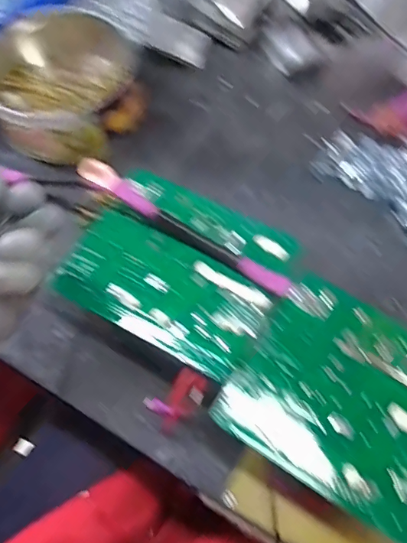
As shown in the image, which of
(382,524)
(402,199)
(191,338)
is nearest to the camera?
(382,524)

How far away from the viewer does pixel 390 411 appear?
28.4 cm

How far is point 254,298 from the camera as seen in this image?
33.0 centimetres

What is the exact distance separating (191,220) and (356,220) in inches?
6.86

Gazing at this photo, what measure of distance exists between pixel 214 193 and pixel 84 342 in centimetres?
19.1

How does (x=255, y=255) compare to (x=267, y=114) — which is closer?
(x=255, y=255)

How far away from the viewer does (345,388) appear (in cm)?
29.1

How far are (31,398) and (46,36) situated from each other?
0.717 m

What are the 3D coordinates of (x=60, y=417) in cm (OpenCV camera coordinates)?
(-22.6, 23.2, 73.5)

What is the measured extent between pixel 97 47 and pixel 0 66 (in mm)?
119

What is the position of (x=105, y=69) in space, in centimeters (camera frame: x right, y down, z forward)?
(-11.0, -22.7, 53.7)

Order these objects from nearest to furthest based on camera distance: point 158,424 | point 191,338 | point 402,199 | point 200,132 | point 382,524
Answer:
point 382,524 < point 191,338 < point 158,424 < point 402,199 < point 200,132

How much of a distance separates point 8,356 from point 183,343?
0.514 ft

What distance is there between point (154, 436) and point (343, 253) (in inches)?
9.24

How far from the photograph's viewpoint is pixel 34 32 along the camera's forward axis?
0.510m

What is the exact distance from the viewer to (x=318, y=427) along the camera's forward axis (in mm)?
286

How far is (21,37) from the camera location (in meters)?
0.508

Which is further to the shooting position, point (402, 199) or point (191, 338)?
point (402, 199)

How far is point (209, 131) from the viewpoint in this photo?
0.490m

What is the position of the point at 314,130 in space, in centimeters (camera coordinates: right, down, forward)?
(11.7, -14.8, 48.8)

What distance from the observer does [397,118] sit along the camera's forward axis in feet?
1.553

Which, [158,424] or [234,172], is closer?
[158,424]

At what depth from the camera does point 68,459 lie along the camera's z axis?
54.5 cm
